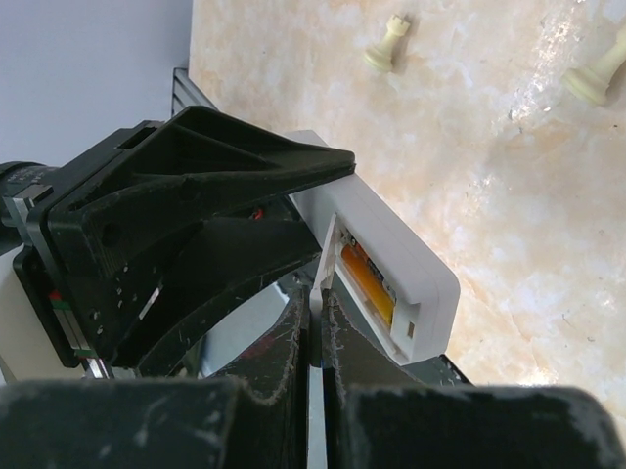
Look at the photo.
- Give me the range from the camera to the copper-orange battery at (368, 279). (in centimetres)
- 16.2cm
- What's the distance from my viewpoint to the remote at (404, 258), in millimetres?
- 141mm
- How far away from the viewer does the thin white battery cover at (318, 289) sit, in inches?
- 5.4in
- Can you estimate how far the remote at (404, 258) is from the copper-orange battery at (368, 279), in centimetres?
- 2.5cm
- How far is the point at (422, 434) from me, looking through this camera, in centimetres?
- 3.2cm
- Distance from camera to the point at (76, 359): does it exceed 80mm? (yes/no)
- yes
